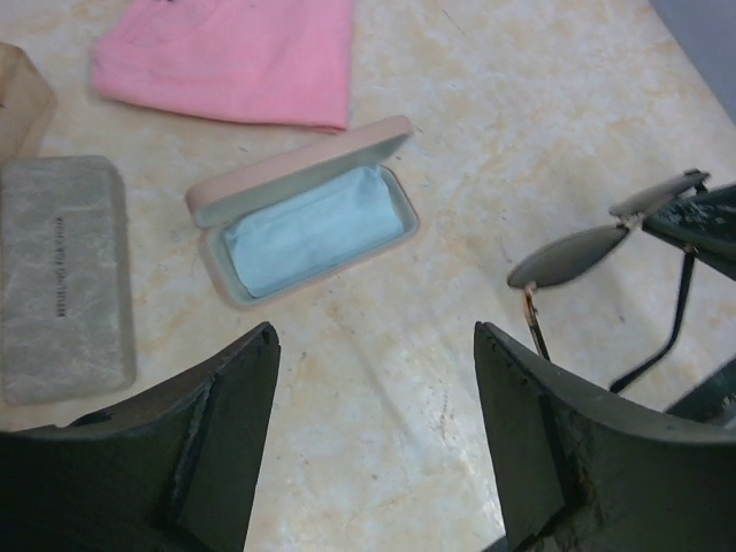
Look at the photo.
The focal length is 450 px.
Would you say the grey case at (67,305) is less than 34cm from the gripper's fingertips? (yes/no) Yes
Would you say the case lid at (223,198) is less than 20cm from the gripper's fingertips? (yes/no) Yes
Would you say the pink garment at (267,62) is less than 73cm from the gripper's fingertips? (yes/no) Yes
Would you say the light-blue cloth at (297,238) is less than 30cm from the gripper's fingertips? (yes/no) Yes
